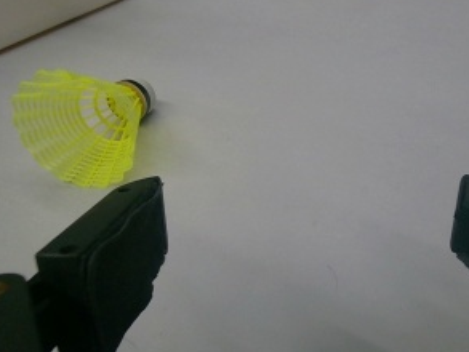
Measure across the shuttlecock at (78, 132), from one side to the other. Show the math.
Actual size ≈ 6.0 cm
Opposite edges: (70, 183), (87, 75)
Size in the image = sqrt((87 - 70)^2 + (183 - 75)^2) = 109 px
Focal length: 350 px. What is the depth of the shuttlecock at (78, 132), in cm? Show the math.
Depth = focal length * actual size / size in the image = 350 * 6.0 / 109 = 19.3 cm
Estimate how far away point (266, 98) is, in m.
0.24
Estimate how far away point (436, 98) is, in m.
0.23
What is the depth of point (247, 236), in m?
0.16
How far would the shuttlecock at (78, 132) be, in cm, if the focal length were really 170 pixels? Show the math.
Depth = focal length * actual size / size in the image = 170 * 6.0 / 109 = 9.4 cm
